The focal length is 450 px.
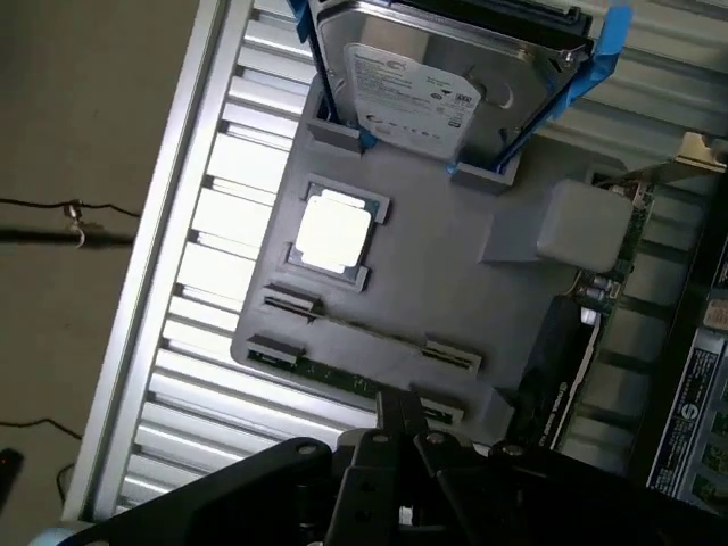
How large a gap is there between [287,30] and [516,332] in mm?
261

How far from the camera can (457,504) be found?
0.259 ft

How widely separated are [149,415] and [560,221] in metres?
0.303

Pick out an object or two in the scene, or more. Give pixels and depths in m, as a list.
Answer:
- grey holder tray (455, 286): 0.298 m
- ram (331, 373): 0.294 m
- silver processor chip (332, 231): 0.288 m
- hard drive (415, 85): 0.197 m

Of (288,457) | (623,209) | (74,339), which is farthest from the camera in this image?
(74,339)

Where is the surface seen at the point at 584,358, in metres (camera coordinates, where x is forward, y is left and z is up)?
(0.222, -0.110, -0.040)

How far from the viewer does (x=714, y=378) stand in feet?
0.922

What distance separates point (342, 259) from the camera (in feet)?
0.945

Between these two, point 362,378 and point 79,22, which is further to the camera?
point 79,22

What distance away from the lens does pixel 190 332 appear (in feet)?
1.048

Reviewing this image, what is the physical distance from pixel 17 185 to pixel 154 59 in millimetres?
517

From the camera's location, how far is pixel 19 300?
1266mm

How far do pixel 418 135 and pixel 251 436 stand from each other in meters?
0.233

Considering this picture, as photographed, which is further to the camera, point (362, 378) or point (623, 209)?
point (362, 378)

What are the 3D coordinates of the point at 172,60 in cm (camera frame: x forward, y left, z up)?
(117.3, 50.5, 57.5)

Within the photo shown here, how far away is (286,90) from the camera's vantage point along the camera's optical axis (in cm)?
31.1

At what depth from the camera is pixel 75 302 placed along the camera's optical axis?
4.096ft

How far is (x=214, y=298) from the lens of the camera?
318 millimetres
